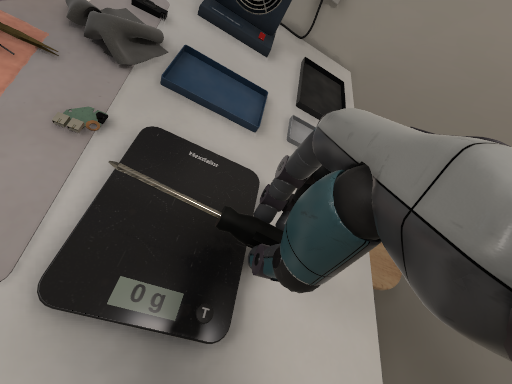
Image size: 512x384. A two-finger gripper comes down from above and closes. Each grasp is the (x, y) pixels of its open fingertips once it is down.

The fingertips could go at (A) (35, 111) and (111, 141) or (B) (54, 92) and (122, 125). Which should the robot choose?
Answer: A

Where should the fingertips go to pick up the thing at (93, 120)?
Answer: [[39, 117], [117, 120]]

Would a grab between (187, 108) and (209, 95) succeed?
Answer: Yes

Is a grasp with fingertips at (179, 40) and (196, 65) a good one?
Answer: Yes

